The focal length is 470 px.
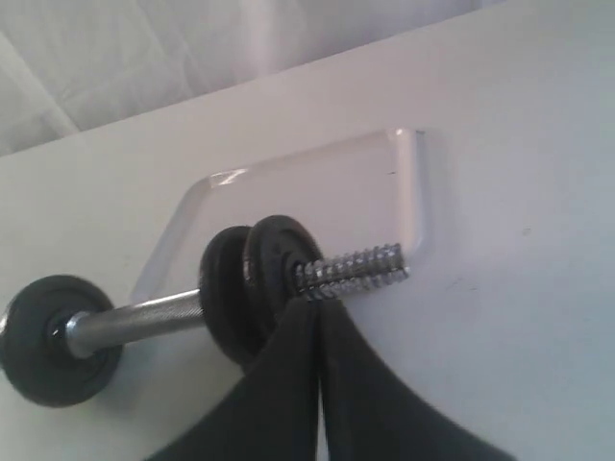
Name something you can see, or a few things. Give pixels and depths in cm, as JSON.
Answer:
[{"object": "bar", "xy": [135, 320], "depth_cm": 33.8}]

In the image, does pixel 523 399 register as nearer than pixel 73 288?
Yes

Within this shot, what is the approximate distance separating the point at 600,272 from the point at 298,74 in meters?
0.56

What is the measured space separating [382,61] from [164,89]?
41.0 centimetres

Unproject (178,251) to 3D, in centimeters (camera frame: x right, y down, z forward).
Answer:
(-13.3, 4.1, 49.1)

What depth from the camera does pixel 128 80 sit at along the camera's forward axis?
86.6 centimetres

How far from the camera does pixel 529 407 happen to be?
260 millimetres

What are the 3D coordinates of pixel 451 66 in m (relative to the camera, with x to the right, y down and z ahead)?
(0.184, -0.185, 0.607)

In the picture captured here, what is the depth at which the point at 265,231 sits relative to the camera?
270mm

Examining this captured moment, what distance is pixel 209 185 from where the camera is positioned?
57.7 cm

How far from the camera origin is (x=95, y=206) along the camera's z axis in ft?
2.10

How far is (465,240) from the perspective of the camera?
1.224 ft

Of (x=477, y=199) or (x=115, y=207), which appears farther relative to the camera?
(x=115, y=207)

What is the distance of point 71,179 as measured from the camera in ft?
2.45

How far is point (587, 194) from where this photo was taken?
0.37 metres

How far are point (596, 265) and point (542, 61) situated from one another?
31.5 cm

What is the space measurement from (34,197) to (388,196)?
1.905ft
